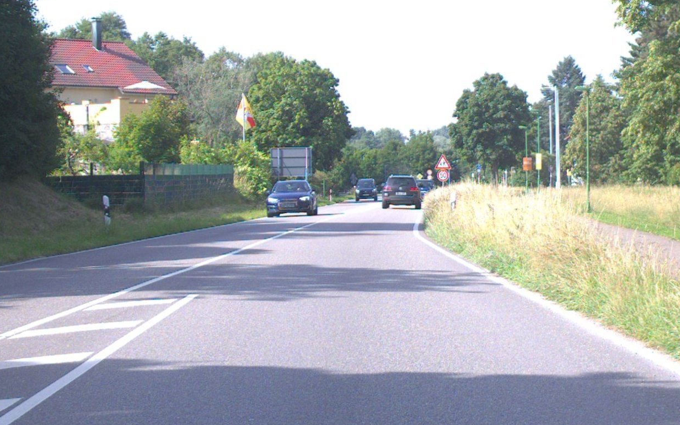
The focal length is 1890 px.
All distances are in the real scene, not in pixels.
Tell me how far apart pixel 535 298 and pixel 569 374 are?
8.68 meters

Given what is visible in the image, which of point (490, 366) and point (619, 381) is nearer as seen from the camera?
point (619, 381)

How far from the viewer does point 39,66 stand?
4966 cm

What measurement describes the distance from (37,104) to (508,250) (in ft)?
78.2

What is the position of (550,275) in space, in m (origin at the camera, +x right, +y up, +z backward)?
(2.77, -0.82, -24.84)

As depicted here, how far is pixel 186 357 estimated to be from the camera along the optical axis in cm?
1532

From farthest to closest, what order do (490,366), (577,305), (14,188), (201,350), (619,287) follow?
1. (14,188)
2. (577,305)
3. (619,287)
4. (201,350)
5. (490,366)

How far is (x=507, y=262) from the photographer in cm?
2908

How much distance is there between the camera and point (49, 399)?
12.5 metres

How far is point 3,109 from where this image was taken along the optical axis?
5114cm

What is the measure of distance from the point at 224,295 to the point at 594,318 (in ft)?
16.0

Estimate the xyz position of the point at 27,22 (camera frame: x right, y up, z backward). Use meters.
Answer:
(-7.52, 4.53, -45.62)

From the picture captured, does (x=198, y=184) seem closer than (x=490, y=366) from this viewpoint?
No

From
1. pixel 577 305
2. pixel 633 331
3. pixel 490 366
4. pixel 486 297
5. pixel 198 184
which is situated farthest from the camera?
pixel 198 184

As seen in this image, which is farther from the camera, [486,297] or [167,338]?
[486,297]

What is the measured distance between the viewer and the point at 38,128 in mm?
53489

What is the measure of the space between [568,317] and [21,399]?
893cm

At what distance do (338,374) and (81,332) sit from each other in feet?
13.7

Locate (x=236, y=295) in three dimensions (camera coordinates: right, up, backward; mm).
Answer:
(-1229, -979, -22451)

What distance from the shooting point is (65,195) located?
56.1 metres

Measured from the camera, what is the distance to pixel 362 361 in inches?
595

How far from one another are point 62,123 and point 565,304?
3409 centimetres

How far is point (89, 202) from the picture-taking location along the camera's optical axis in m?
58.6
